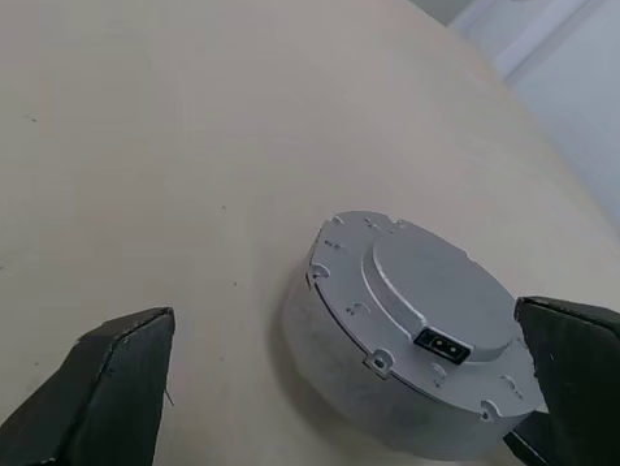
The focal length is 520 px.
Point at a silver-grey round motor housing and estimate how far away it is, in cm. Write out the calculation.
Position in the image: (402, 332)
Endpoints: (304, 267), (525, 415)
Size in pixels = √((525 - 304)² + (415 - 267)²) = 266 px
Real size ≈ 6.9 cm
Distance from the camera = focal length · real size / size in pixels = 520 · 6.9 / 266 = 13.5 cm
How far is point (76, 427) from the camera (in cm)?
6.2
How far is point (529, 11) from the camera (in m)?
0.92
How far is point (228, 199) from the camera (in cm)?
20.5
